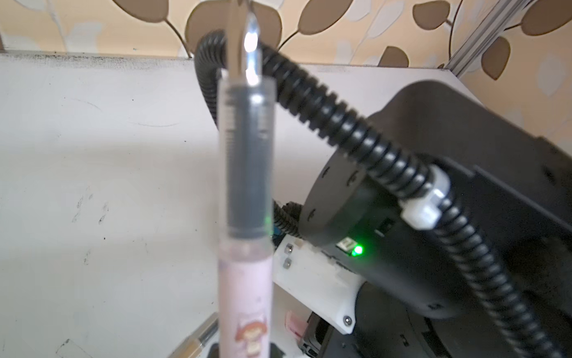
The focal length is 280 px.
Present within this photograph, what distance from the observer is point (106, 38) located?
16.48 inches

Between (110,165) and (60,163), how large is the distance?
0.052 m

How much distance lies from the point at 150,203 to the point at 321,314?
0.722 ft

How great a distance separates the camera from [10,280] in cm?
20.1

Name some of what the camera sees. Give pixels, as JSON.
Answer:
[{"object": "pink pen", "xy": [245, 298]}]

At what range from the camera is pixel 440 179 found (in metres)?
0.078

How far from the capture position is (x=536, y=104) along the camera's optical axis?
69.7 cm

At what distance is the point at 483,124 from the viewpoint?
97mm

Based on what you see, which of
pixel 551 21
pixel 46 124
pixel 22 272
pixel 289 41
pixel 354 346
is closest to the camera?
pixel 354 346

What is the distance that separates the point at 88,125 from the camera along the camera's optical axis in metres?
0.321

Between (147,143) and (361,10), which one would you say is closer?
(147,143)

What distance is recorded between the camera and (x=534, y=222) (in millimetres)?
86

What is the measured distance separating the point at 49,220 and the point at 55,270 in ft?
0.172

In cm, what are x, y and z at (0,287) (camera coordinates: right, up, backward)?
(-24.6, -8.6, -19.5)

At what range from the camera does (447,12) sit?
67.7cm

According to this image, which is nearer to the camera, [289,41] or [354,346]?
[354,346]

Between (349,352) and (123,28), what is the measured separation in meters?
0.506

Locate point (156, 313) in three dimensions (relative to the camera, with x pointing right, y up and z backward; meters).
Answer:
(-0.119, -0.116, -0.229)
